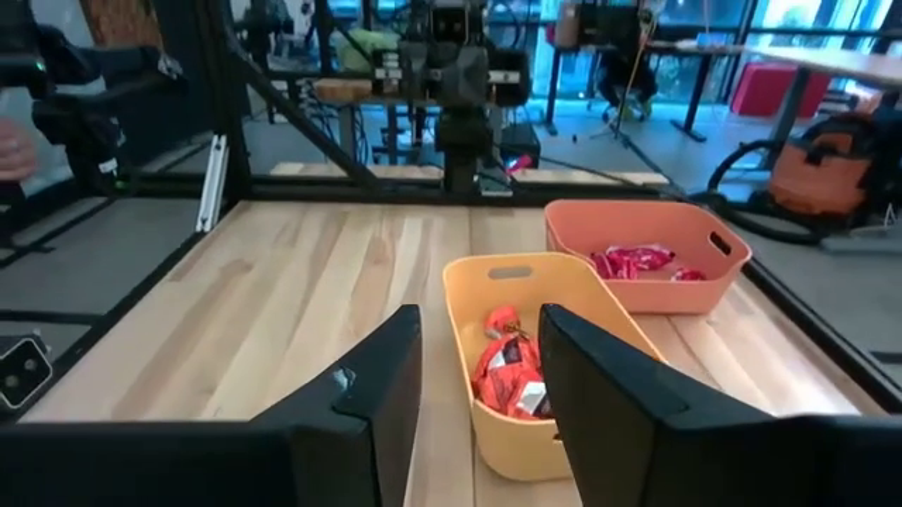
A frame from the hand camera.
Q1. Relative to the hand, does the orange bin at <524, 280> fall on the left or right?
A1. I'd say right.

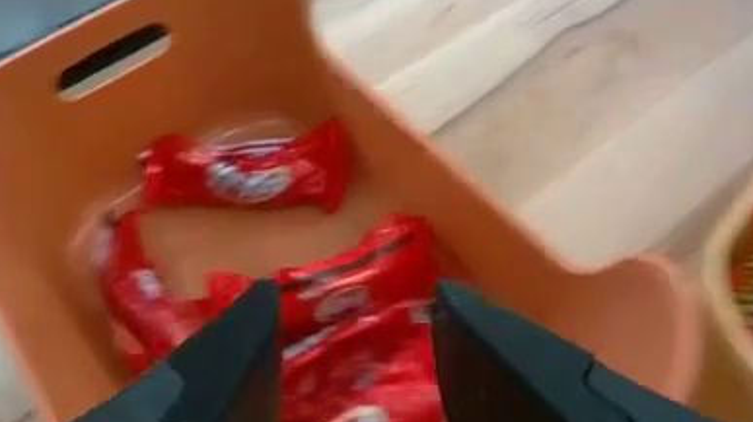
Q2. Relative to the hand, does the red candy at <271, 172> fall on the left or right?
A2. I'd say left.

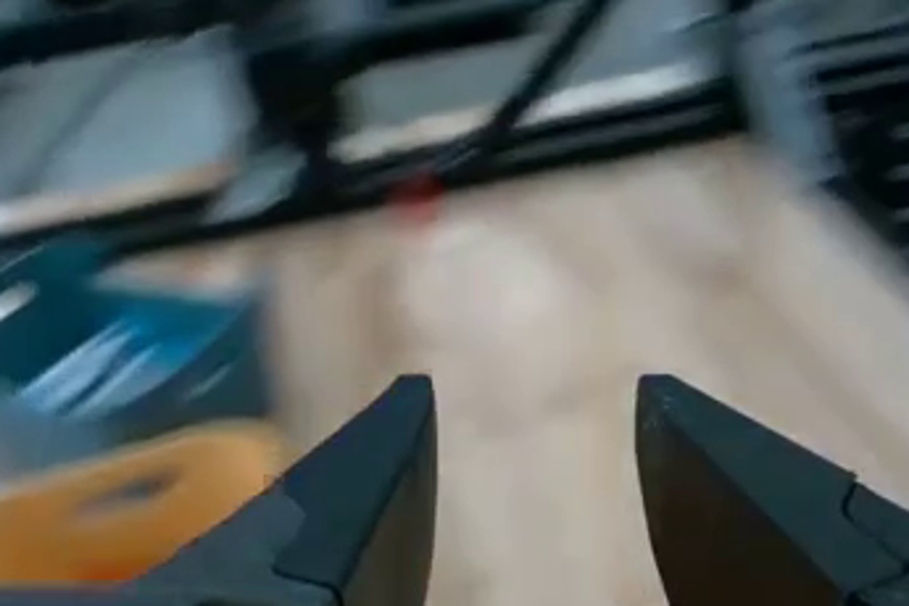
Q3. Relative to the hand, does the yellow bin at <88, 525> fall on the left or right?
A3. I'd say left.

